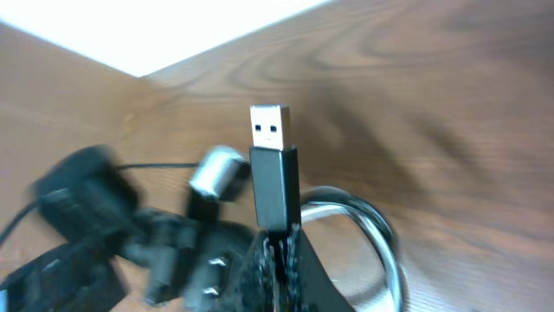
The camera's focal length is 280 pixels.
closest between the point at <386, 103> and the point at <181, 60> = point at <386, 103>
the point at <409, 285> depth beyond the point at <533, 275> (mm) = 57
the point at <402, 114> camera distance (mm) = 330
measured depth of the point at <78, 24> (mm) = 665
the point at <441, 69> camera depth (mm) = 312
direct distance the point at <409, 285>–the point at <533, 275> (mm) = 100
